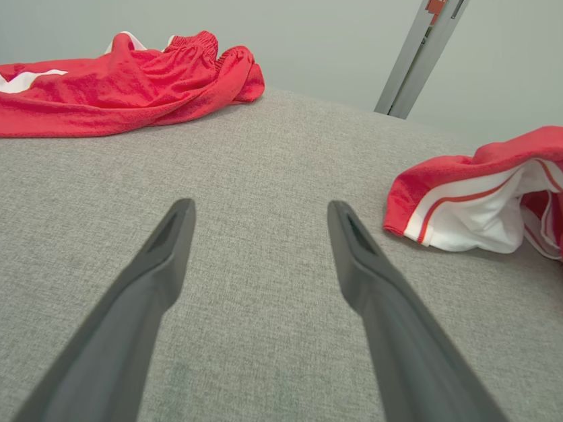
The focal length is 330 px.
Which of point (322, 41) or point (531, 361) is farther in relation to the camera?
point (322, 41)

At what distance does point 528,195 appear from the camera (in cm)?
27.5

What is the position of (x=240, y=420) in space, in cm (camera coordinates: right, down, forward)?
(-1.8, 9.3, 14.8)

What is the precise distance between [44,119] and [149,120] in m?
0.085

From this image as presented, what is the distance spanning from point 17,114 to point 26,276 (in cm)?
16.6

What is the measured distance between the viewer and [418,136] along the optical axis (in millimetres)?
397

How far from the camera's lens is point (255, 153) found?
11.03 inches

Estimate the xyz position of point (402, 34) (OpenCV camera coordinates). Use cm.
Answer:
(23.4, -34.3, 63.4)

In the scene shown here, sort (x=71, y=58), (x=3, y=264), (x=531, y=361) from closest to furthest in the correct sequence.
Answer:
(x=3, y=264), (x=531, y=361), (x=71, y=58)

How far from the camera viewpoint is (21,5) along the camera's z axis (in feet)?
2.092

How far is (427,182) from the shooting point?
24.0 centimetres

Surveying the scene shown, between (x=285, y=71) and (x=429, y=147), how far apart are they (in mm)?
426

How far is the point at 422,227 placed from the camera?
0.240 meters

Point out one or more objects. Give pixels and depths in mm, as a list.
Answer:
- red shorts (89, 89): 267 mm

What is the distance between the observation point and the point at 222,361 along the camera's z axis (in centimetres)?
16.1

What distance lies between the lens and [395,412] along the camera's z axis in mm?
65

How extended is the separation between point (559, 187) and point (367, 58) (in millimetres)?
545

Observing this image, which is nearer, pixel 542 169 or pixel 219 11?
pixel 542 169
